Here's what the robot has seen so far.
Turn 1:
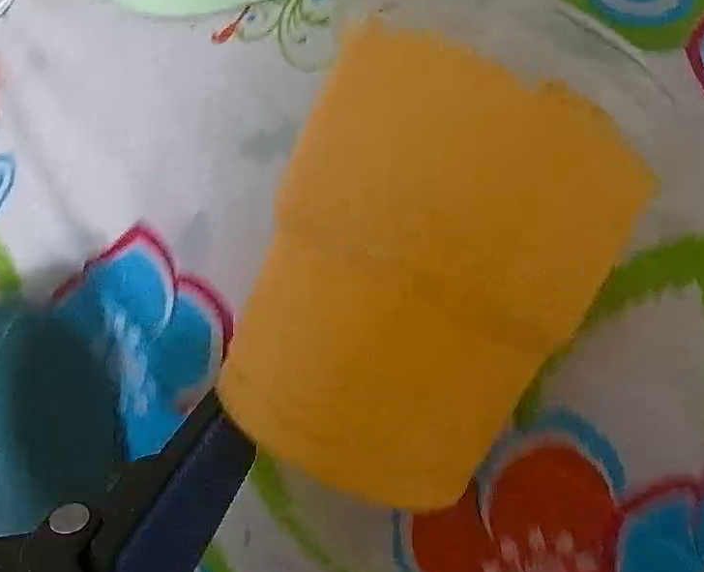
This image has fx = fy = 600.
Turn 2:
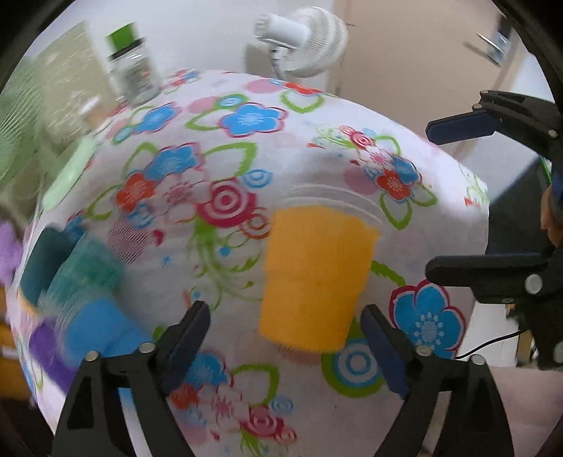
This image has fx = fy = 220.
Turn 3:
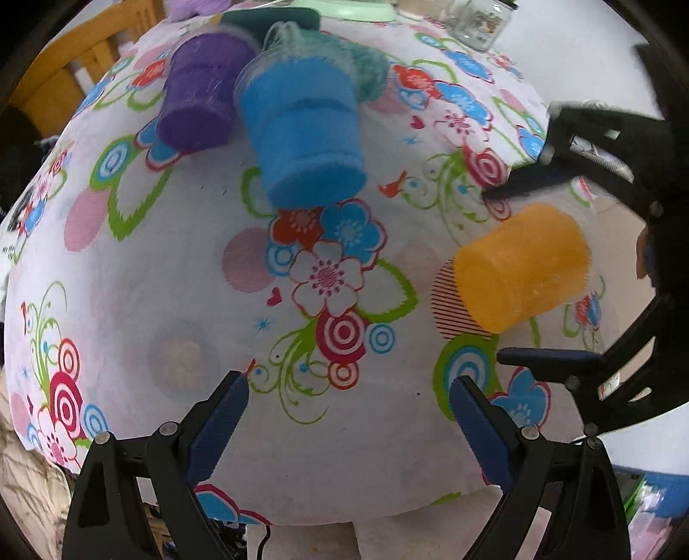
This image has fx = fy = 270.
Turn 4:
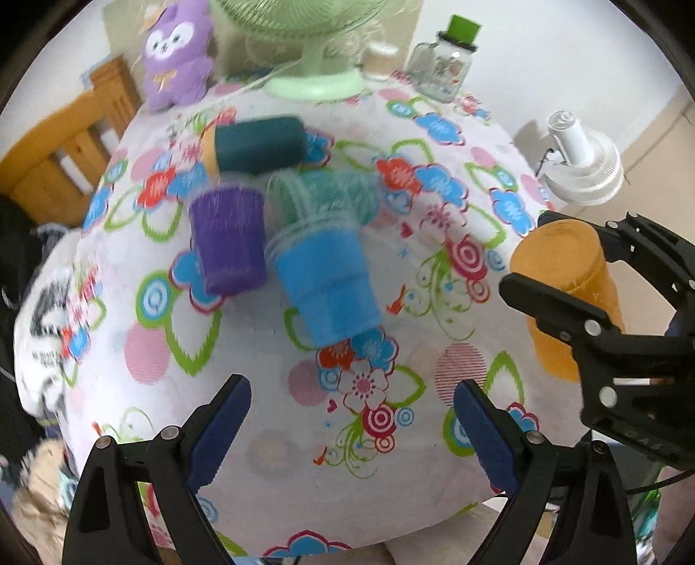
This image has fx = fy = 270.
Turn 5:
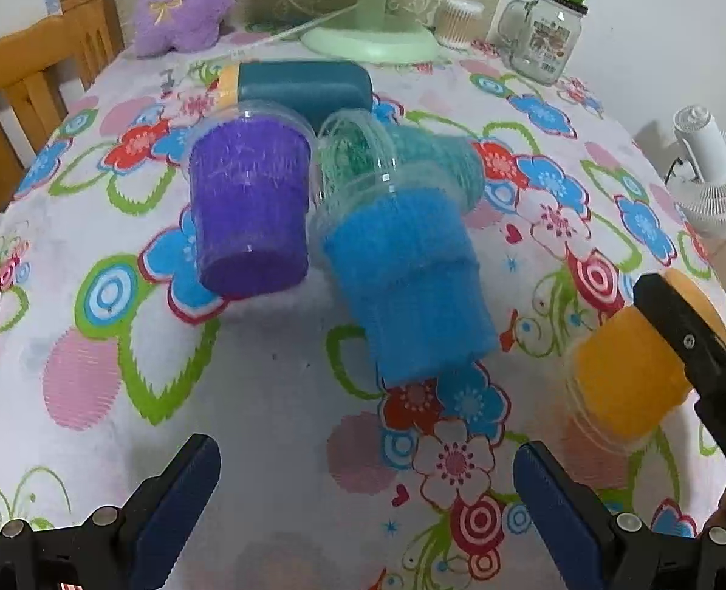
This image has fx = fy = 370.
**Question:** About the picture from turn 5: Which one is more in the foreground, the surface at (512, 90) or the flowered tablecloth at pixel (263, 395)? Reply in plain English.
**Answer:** Going with the flowered tablecloth at pixel (263, 395).

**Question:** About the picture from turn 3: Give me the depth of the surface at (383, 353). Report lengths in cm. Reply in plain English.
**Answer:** The surface at (383, 353) sits about 14.3 cm away.

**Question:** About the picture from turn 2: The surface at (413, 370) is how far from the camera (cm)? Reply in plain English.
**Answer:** Approximately 6.2 cm.

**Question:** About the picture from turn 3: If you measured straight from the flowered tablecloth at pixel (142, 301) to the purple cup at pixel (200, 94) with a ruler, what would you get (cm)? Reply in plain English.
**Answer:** Estimated: 12.7 cm.

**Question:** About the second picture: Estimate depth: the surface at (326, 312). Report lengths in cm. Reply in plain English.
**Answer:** The camera is 10.1 cm from the surface at (326, 312).

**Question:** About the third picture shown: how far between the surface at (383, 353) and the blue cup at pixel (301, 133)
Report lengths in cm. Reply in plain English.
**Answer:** Approximately 11.9 cm.

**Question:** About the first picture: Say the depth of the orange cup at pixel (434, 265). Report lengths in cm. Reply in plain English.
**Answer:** Estimated at 9.0 cm.

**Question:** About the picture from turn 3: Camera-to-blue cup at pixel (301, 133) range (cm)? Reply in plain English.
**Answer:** 9.8 cm or so.

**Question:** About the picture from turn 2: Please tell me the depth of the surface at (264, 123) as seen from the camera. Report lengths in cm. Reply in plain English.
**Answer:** About 23.1 cm from the camera.

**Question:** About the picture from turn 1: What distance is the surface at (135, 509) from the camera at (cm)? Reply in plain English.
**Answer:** It's roughly 8.2 cm from the lens.

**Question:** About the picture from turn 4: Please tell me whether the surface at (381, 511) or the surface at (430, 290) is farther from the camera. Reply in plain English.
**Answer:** The surface at (430, 290), by depth.

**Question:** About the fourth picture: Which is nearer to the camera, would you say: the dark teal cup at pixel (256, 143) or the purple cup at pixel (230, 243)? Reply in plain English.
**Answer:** The purple cup sits closer.

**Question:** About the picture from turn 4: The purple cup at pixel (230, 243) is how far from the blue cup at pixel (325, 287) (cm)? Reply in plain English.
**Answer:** 7.8 cm

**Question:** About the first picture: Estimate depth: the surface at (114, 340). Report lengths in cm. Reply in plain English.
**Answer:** Looks like 16.9 cm.

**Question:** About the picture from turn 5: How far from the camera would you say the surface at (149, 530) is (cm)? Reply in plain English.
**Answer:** About 6.0 cm.

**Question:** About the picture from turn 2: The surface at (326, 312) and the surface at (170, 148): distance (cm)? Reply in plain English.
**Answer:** Around 25.4 cm.

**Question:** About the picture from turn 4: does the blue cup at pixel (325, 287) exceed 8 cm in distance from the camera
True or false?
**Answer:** True

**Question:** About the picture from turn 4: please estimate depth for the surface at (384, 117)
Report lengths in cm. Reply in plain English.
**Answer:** Somewhere near 34.3 cm.

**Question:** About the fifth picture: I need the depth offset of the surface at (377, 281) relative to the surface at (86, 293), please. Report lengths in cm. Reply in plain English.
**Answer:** My estimate is -3.5 cm.

